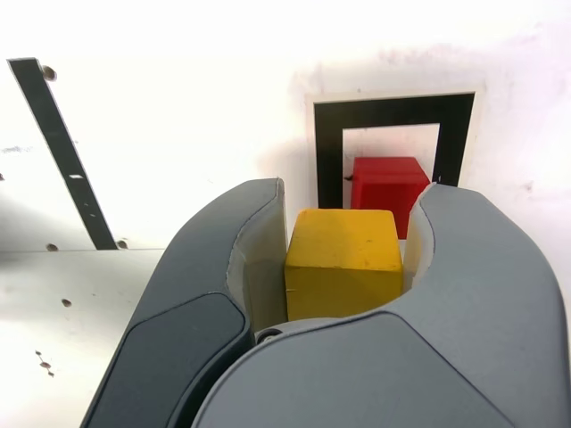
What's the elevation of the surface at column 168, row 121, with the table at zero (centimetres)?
0.0 centimetres.
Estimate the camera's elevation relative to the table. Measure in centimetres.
22.4 centimetres.
